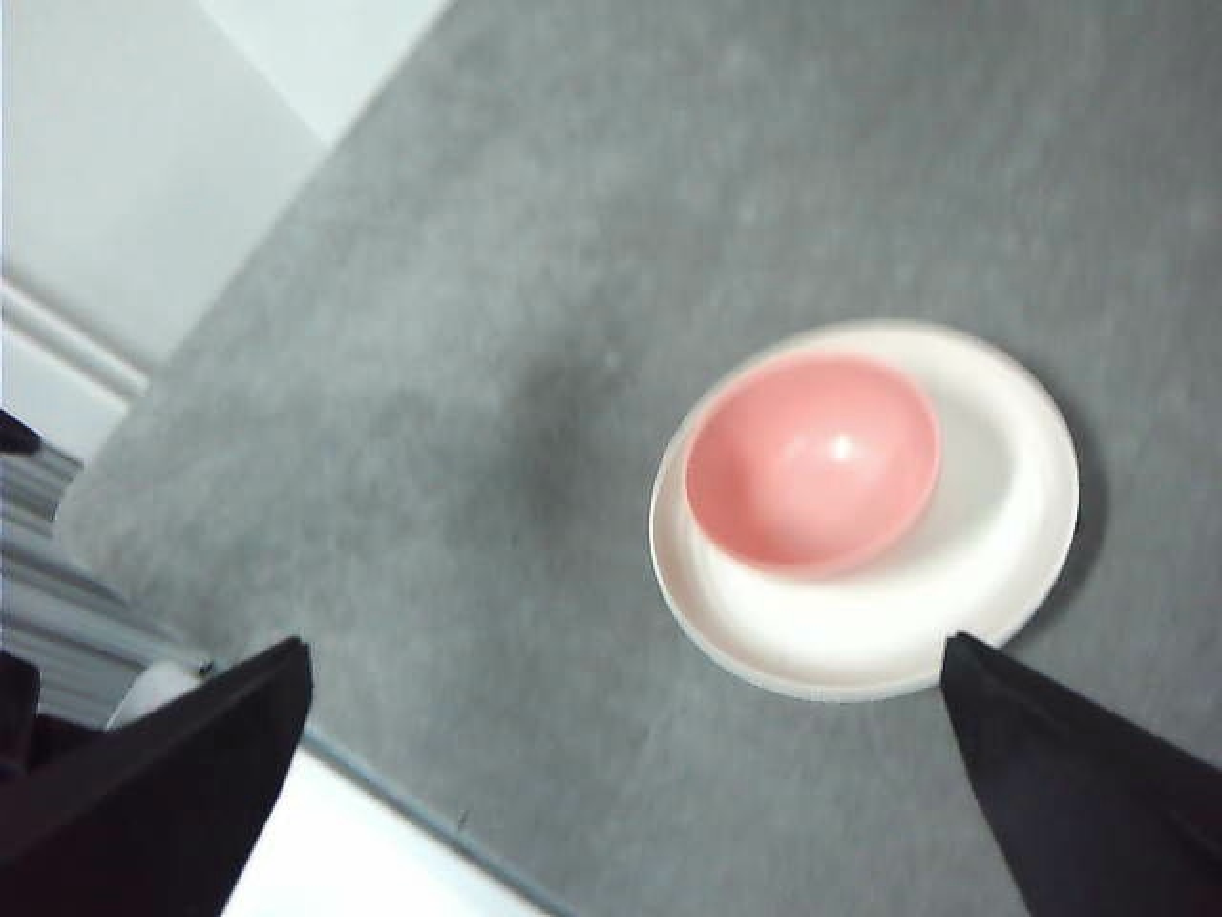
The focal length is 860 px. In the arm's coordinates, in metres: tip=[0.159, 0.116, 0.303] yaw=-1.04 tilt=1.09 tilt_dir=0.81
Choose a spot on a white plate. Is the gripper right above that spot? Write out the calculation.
White plate: pixel (860, 635)
Going straight down, the gripper lands: below the picture
Gap right in the picture ≈ -0.020 m
Gap up in the picture ≈ 0.126 m
Picture right, in the arm's axes = (cos(yaw), sin(yaw)) = (cos(-1.04), sin(-1.04)) = (0.506, -0.862)
Picture up, in the arm's axes = (-sin(yaw), cos(yaw)) = (0.862, 0.506)
Move = gap right × picture right + gap up × picture up = -0.020 × (0.506, -0.862) + 0.126 × (0.862, 0.506) = (0.098, 0.081) m
New position = tip + move = (0.159, 0.116) + (0.098, 0.081) = (0.257, 0.197) m
Distance to move = √(0.098² + 0.081²) = 0.127 m
Lined up (within 0.02 m)? 0.127 ≥ 0.02, so no
